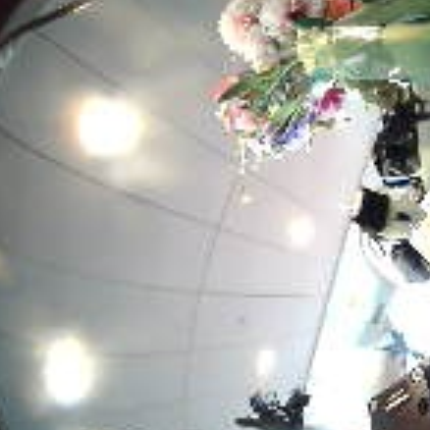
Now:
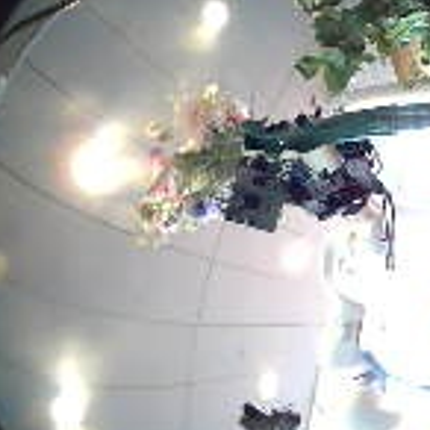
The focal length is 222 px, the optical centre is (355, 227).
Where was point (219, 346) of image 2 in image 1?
[220, 315]
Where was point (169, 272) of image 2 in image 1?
[173, 239]
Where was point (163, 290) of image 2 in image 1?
[166, 257]
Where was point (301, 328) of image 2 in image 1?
[303, 299]
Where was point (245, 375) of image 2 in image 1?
[245, 345]
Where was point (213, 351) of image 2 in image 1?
[214, 321]
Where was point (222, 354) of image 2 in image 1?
[223, 324]
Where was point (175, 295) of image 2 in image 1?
[178, 263]
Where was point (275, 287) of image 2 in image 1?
[278, 258]
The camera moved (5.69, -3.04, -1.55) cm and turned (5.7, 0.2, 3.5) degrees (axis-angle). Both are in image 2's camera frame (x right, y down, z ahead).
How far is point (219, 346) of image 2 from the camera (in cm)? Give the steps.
In image 1: (220, 315)
Lens distortion: too large to triangulate
Depth ≈ 156.5 cm
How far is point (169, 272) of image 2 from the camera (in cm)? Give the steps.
In image 1: (173, 239)
Lens distortion: too large to triangulate
Depth ≈ 122.1 cm
